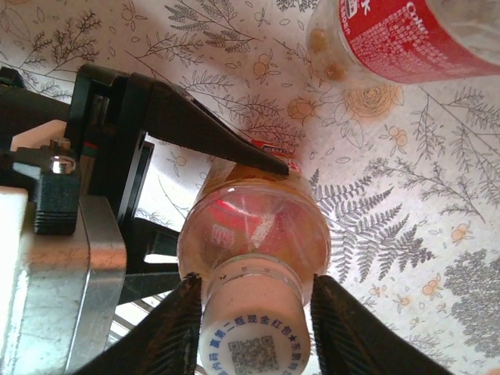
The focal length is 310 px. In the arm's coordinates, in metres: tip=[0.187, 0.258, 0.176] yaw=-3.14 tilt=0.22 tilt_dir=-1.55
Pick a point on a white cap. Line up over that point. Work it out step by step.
White cap: pixel (251, 328)
Where the gripper would land: (257, 292)
Gap right in the image ~ -0.002 m
Gap up in the image ~ 0.001 m
Image right, in the arm's axes = (cos(yaw), sin(yaw)) = (cos(-3.14), sin(-3.14)) = (-1.000, -0.002)
Image up, in the arm's axes = (-sin(yaw), cos(yaw)) = (0.002, -1.000)
Move = gap right * image right + gap up * image up = -0.002 * (-1.000, -0.002) + 0.001 * (0.002, -1.000) = (0.002, -0.001) m
Goal = tip + move = (0.187, 0.258) + (0.002, -0.001) = (0.189, 0.257) m
Distance to move = sqrt(0.002**2 + (-0.001)**2) = 0.002 m
Lined up already (within 0.02 m)? 0.002 < 0.02, so yes
